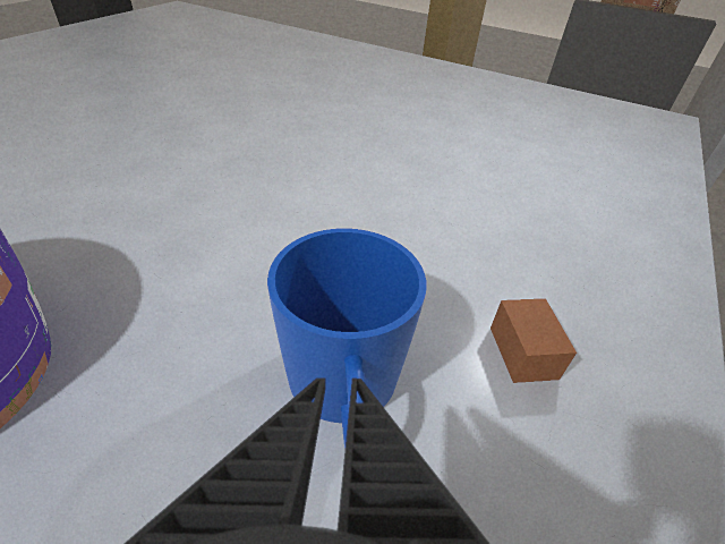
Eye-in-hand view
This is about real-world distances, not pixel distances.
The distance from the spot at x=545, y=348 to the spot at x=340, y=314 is 6 in.
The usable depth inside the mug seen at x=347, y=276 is 4 in.
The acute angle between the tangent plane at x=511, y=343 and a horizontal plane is 90°.
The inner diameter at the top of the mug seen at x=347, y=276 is 3 in.
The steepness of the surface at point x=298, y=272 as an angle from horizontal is 87°.
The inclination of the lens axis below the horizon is 43°.
